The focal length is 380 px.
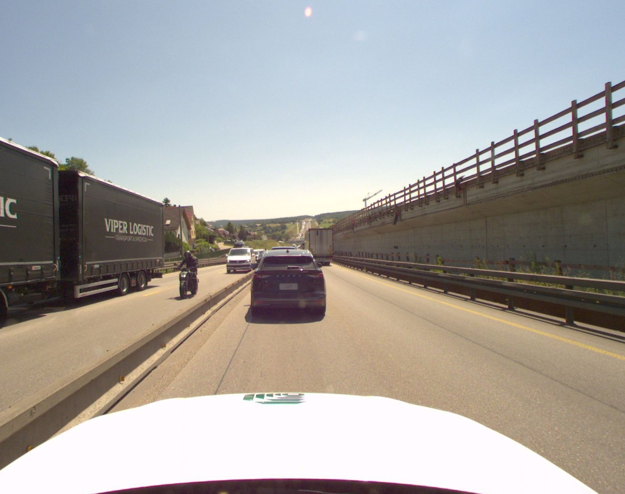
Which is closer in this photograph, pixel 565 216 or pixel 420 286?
pixel 565 216

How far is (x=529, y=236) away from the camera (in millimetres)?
16330

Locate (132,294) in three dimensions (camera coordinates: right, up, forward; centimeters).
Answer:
(-706, -183, 1391)

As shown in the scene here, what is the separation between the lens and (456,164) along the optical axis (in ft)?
64.1

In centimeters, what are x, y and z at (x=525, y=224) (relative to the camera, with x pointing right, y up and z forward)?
(859, 89, 1653)

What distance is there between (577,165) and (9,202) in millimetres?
15365

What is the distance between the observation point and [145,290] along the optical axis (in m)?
15.3

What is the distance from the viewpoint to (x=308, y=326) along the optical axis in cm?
781

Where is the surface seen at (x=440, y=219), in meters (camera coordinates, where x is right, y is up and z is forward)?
(7.50, 1.63, 23.59)

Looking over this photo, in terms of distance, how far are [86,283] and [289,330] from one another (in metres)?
8.01

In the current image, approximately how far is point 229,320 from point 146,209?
370 inches

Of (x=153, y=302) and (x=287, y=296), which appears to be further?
(x=153, y=302)

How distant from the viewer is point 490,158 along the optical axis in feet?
54.7

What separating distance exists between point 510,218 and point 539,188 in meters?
3.61

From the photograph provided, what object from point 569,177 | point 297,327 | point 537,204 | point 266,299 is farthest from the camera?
point 537,204

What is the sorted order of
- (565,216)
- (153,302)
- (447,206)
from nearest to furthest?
(153,302)
(565,216)
(447,206)

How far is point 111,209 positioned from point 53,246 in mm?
3429

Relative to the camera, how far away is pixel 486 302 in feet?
37.4

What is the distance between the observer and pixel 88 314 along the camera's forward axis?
913 centimetres

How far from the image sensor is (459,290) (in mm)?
14883

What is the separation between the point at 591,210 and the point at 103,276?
1599cm

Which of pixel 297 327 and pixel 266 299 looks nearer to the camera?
pixel 297 327

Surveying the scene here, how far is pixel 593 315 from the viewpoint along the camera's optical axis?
8805 millimetres
